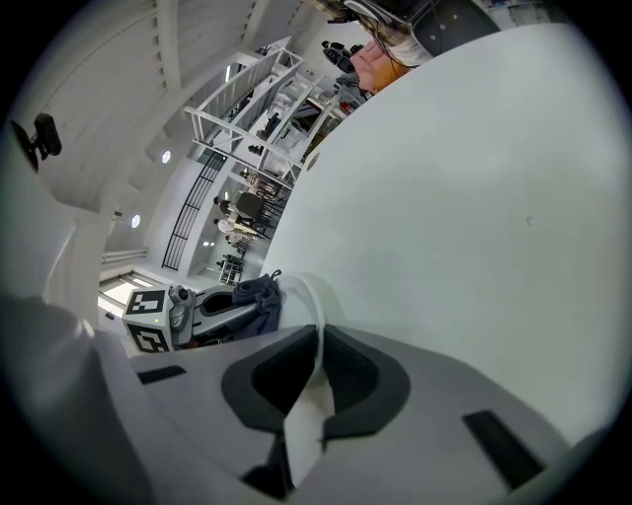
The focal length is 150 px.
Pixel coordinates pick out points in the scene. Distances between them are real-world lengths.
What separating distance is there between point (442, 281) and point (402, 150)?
143 millimetres

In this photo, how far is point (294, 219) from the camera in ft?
1.079

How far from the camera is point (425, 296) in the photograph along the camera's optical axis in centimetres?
8.1

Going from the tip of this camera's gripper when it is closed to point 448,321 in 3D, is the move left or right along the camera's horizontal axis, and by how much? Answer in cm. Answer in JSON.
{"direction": "right", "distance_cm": 8.2}

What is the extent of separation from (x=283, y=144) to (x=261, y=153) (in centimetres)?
38.8

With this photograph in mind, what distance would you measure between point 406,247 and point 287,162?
1891 mm

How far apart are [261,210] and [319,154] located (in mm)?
2616

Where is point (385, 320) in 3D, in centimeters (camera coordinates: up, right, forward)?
(-5.0, 4.9, 9.7)

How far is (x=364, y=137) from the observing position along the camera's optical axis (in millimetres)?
203

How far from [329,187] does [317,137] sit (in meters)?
2.183

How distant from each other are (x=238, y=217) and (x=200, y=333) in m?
3.017

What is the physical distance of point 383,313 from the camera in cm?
10.0

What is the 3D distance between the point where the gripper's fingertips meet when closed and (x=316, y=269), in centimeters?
9.1

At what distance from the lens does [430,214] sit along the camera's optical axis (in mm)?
94

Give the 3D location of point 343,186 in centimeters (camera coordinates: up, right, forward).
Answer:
(9.5, 3.8, 20.8)

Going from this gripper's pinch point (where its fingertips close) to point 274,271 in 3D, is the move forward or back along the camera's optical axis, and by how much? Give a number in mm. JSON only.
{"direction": "forward", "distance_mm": 213}

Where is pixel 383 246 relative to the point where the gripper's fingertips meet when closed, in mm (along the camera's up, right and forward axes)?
(57, 64, 16)

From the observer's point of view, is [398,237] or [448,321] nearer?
[448,321]

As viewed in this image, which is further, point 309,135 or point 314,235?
point 309,135

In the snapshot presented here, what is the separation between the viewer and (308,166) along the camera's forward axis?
402 mm

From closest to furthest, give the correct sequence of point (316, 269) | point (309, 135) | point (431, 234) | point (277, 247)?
1. point (431, 234)
2. point (316, 269)
3. point (277, 247)
4. point (309, 135)

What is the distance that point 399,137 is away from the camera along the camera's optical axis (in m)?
0.140

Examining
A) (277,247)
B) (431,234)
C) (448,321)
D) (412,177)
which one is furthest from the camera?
(277,247)

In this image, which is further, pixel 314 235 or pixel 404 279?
pixel 314 235

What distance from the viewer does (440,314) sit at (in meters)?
0.069

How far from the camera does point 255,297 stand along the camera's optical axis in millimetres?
207

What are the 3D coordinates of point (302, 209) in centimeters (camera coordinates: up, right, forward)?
(8.9, -3.2, 31.2)
